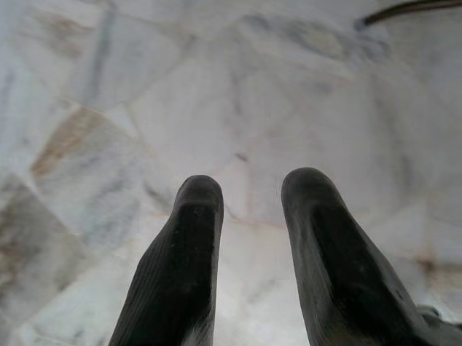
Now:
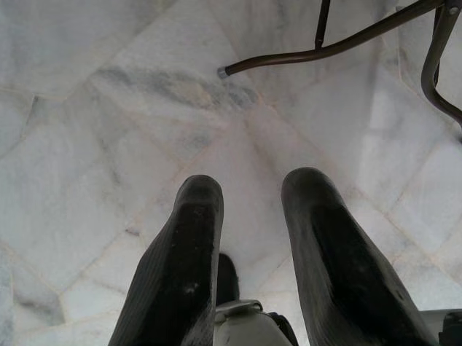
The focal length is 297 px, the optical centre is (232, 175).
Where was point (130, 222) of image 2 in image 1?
[242, 148]
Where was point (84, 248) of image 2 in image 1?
[201, 161]
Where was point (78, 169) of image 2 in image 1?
[210, 96]
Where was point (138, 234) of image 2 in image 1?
[246, 159]
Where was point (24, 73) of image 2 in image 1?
[188, 15]
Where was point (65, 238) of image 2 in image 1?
[189, 150]
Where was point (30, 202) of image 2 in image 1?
[170, 117]
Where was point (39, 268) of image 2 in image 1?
[165, 169]
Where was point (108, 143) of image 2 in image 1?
[239, 78]
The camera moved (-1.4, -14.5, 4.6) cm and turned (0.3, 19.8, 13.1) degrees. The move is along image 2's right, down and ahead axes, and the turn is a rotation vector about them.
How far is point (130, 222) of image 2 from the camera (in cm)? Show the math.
Match in image 1: (242, 148)
Lens distortion: small
Corrected for the turn = (242, 148) rotated by (-0.3, -19.8, -13.1) degrees = (130, 159)
Shift in y = 159 - 222 = -63 px
Pixels from centre = 159 - 175 = -16 px
Depth = (focal length * move down - pixels from centre * move ahead) / shift = (297 * (-14.5) - (-16) * 4.6) / (-63) = (-4306.5 - (-73.6)) / (-63) = -4232.9 / (-63) = 67.2 cm
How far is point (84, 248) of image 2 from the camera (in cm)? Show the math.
Match in image 1: (201, 161)
Lens distortion: small
Corrected for the turn = (201, 161) rotated by (-0.3, -19.8, -13.1) degrees = (87, 182)
Shift in y = 182 - 248 = -66 px
Pixels from centre = 182 - 175 = 7 px
Depth = (focal length * move down - pixels from centre * move ahead) / shift = (297 * (-14.5) - 7 * 4.6) / (-66) = (-4306.5 - 32.2) / (-66) = -4338.7 / (-66) = 65.7 cm
